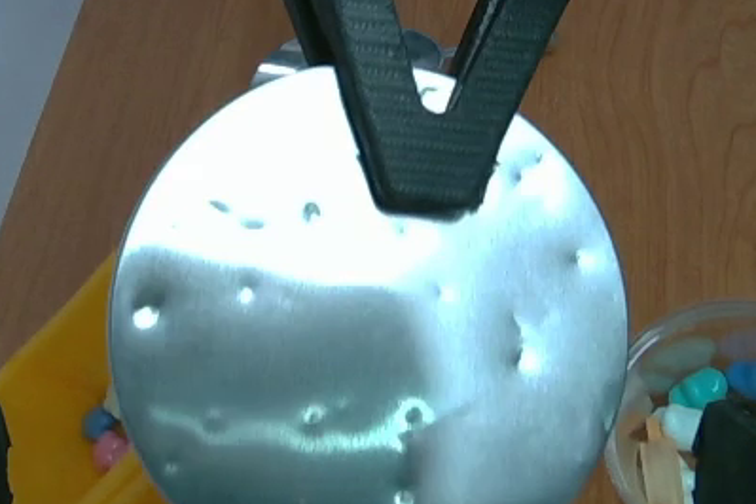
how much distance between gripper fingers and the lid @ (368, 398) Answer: around 0.015 metres
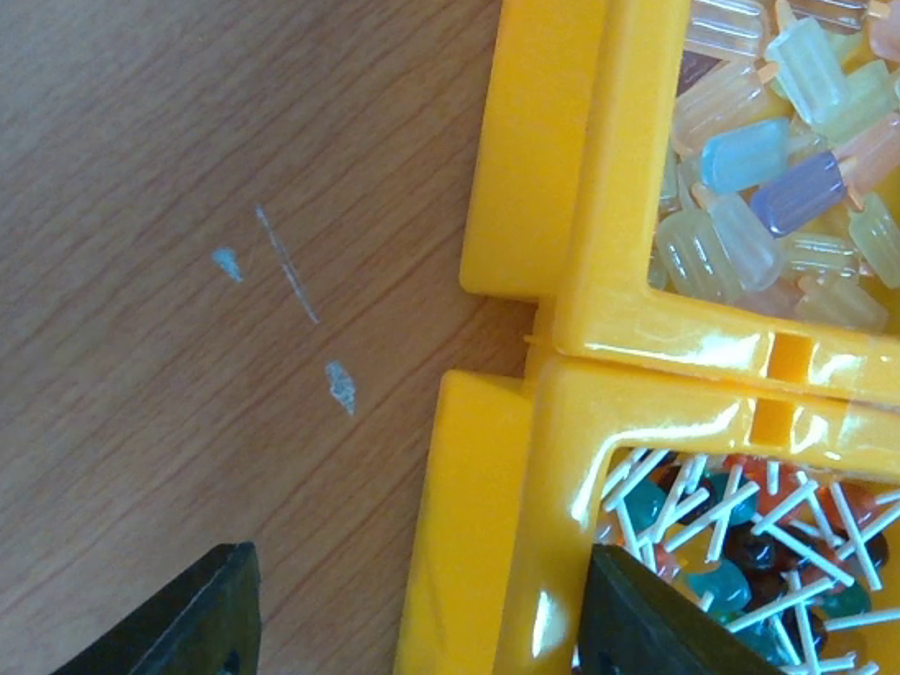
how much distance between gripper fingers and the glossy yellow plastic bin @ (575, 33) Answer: around 0.093 metres
